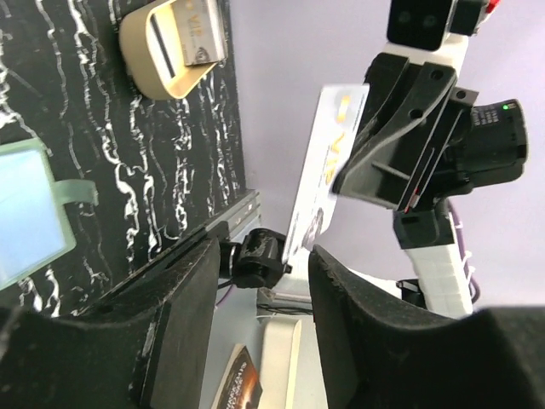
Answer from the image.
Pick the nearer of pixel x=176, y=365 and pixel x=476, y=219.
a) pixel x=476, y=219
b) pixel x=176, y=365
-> b
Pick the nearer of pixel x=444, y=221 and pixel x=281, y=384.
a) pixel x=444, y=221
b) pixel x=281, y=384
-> a
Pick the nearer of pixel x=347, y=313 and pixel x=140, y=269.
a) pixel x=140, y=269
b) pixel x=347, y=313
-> b
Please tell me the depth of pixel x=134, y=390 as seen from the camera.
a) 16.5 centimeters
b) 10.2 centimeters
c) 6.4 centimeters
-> c
